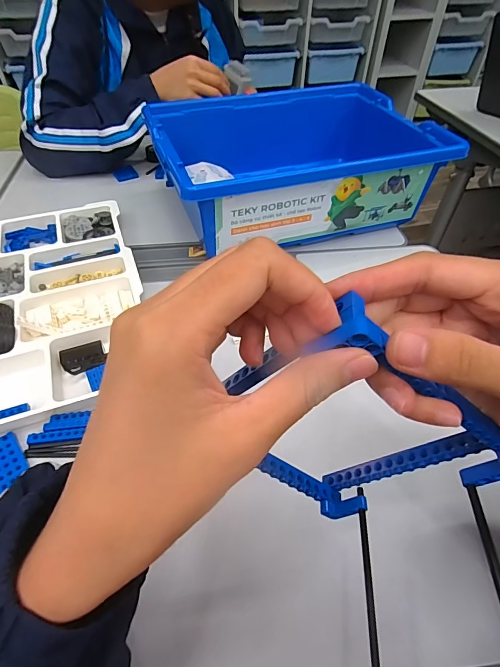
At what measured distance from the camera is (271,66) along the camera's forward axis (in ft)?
6.48

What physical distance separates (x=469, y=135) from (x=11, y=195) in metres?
1.11

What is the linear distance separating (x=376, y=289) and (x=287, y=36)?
2230 millimetres

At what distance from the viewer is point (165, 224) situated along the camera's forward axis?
2.110 ft

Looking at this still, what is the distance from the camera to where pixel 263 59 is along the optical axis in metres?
1.95

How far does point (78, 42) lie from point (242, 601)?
2.962 ft

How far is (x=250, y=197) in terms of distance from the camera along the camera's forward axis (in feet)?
1.62

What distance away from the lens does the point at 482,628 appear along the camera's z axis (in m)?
0.30

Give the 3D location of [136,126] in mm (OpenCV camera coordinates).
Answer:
(-203, -369, 682)

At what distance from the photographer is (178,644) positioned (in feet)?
0.96

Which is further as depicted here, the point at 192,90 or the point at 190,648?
the point at 192,90

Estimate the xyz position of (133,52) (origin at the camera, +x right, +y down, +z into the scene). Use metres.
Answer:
(-0.236, -0.572, 0.777)

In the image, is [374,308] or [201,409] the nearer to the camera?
[201,409]

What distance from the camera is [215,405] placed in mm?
128

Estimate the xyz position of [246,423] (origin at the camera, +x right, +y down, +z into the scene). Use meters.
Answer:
(-0.001, 0.029, 0.125)

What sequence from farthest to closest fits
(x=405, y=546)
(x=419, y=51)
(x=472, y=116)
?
(x=419, y=51) → (x=472, y=116) → (x=405, y=546)

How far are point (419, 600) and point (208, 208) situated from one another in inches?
17.91

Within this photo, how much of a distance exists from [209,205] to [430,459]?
0.37 m

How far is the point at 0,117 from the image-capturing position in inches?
38.66

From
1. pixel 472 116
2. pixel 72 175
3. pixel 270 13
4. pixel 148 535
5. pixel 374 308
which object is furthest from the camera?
pixel 270 13

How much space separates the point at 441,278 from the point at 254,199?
37.9cm

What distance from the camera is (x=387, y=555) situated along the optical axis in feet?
1.09

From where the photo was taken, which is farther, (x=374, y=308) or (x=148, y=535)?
(x=374, y=308)
